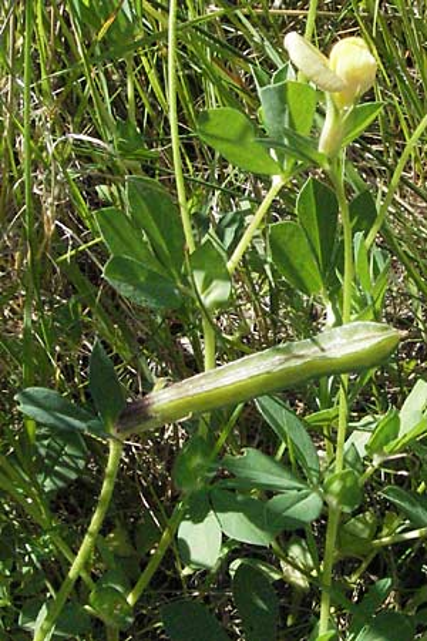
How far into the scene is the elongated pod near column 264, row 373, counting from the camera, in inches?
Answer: 13.1 inches
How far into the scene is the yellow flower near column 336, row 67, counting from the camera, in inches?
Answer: 12.6 inches
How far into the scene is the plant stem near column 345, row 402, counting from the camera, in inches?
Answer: 13.9 inches
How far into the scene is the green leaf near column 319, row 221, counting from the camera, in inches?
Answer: 14.3 inches
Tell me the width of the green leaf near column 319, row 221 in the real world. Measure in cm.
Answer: 0.7 centimeters
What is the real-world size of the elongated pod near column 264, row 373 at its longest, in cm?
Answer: 5.5 centimeters
